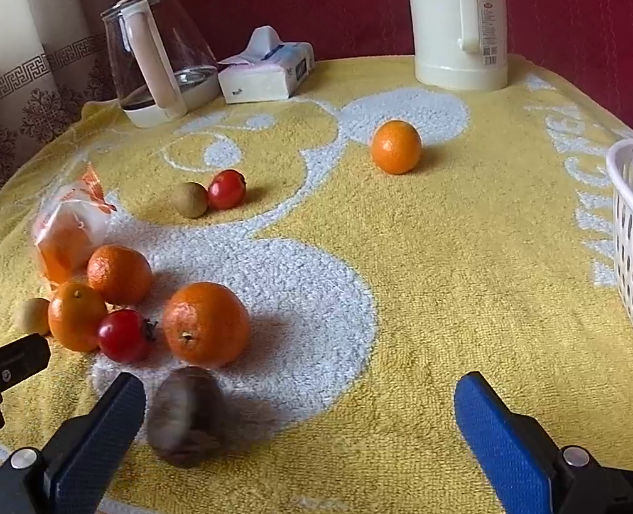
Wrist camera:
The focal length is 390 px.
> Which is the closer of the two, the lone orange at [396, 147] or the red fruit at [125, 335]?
red fruit
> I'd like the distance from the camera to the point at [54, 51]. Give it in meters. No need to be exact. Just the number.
0.68
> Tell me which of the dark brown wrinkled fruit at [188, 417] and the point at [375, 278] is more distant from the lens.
point at [375, 278]
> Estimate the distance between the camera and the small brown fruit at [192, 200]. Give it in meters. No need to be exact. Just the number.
0.27
